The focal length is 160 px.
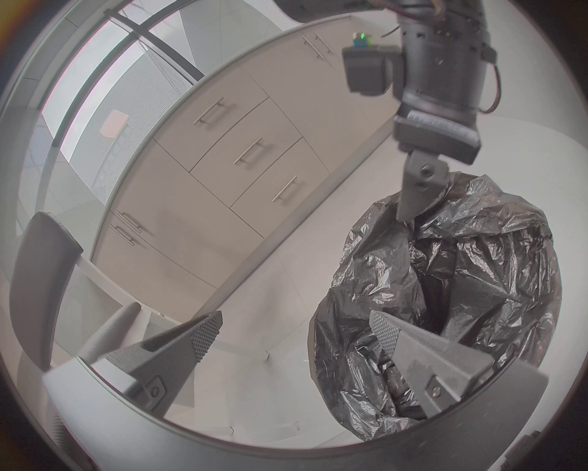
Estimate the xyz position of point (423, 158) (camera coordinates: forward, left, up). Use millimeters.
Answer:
(74, -78, 48)

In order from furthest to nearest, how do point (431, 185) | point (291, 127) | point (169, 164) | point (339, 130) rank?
1. point (339, 130)
2. point (291, 127)
3. point (169, 164)
4. point (431, 185)

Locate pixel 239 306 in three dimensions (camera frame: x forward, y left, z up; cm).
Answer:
(74.9, 28.0, -35.4)

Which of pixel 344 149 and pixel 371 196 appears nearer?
pixel 371 196

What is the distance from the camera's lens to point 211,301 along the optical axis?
33.04 inches

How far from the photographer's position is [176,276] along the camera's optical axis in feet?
2.188

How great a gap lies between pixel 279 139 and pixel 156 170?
526 millimetres

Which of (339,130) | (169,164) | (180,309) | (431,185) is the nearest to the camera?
(431,185)

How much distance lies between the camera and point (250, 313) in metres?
0.660

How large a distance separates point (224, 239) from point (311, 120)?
0.673 m

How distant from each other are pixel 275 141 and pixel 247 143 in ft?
0.376

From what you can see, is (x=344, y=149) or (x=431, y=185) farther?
(x=344, y=149)

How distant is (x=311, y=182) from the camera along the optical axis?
73.5cm

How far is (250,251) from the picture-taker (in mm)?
764

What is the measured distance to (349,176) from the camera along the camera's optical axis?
32.97 inches

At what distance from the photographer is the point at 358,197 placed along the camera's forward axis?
2.223 ft

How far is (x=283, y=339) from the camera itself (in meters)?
0.468

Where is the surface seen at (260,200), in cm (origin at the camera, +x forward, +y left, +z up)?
(68.5, 14.7, 16.1)

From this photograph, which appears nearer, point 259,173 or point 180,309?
point 259,173

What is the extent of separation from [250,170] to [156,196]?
41.0cm

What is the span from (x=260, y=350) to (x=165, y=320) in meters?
0.353

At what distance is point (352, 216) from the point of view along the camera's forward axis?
0.625 meters

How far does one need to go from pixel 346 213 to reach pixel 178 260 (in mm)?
797
